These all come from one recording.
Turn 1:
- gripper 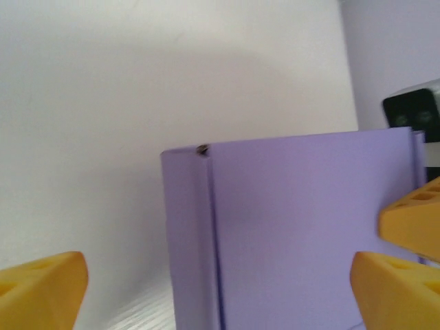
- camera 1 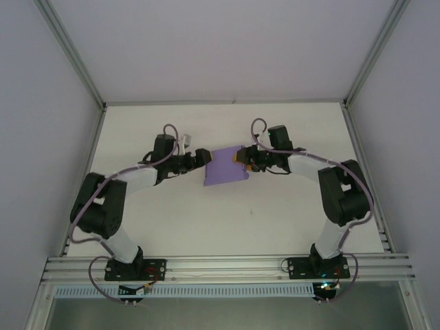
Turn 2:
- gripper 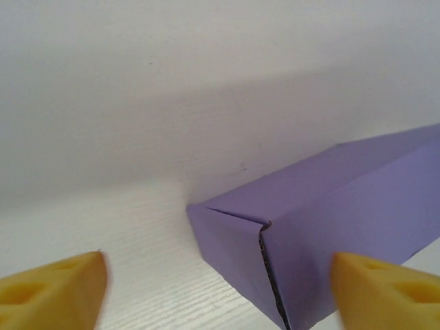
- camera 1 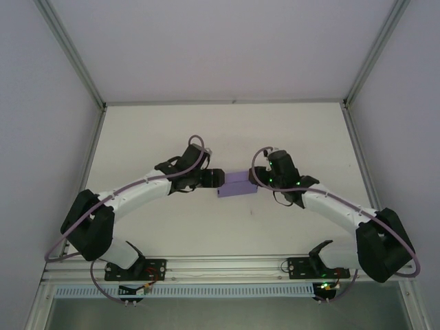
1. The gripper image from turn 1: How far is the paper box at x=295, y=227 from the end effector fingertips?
approximately 0.040 meters
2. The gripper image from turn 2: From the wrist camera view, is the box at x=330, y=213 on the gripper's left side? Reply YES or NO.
NO
